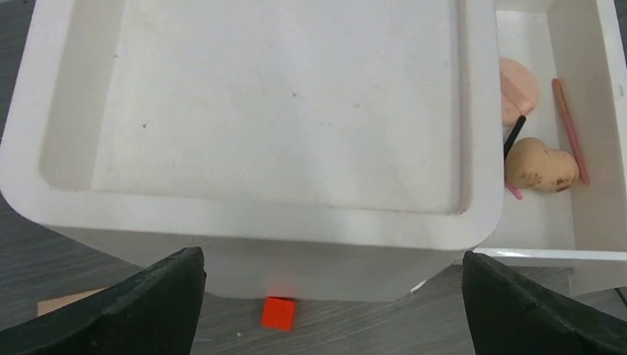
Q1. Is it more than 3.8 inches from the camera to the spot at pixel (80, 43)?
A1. yes

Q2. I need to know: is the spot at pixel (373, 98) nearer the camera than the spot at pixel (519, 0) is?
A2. yes

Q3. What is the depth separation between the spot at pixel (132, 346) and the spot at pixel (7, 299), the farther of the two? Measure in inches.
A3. 13.4

